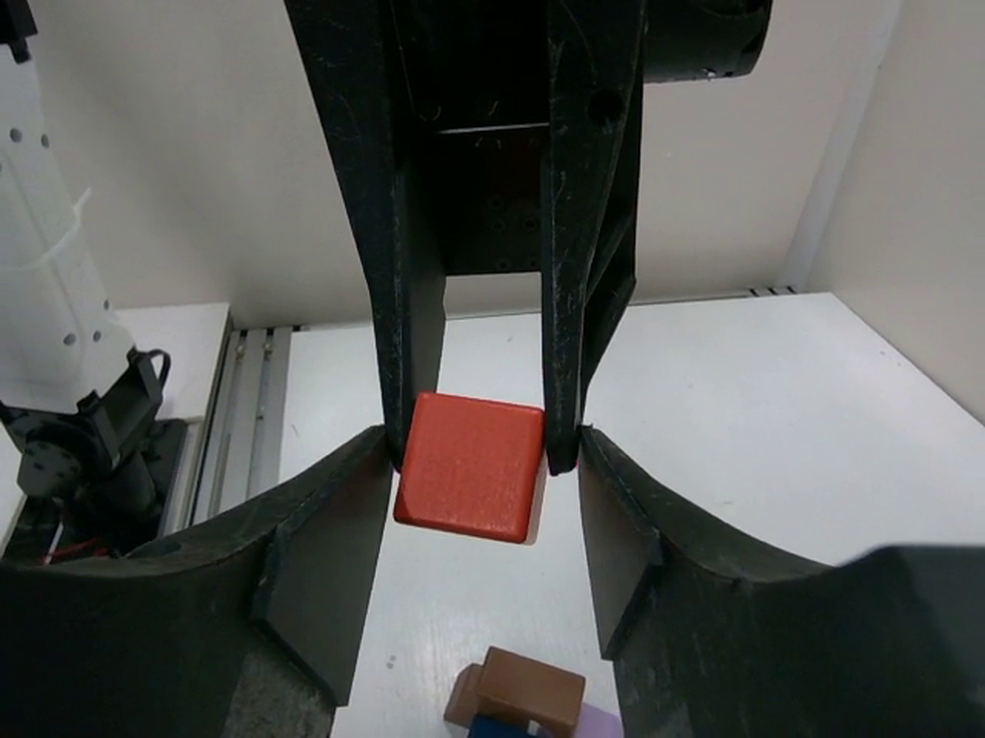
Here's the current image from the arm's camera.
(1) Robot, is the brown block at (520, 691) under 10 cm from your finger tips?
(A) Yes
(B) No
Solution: B
